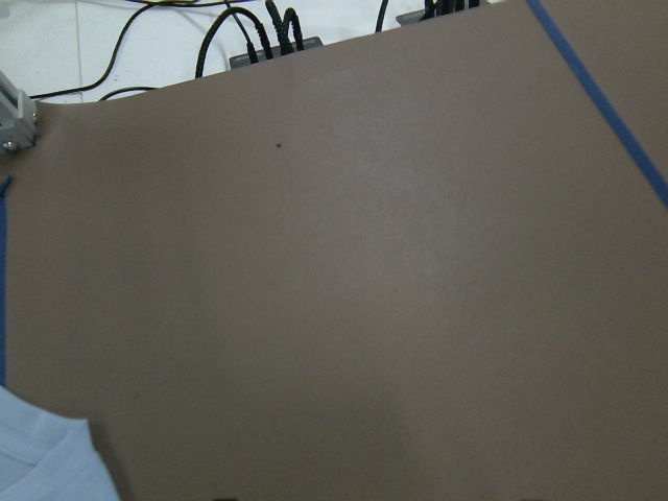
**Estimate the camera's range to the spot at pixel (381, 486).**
It's roughly 23.1 centimetres from the lens.

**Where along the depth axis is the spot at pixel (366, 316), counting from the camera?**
Looks like 26.8 centimetres.

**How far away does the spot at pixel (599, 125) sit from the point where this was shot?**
The depth is 31.5 centimetres.

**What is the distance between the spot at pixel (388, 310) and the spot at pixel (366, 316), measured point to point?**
approx 1.3 centimetres

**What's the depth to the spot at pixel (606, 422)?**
Roughly 23.8 centimetres from the viewpoint.

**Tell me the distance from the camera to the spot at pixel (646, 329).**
Close to 25.6 centimetres.

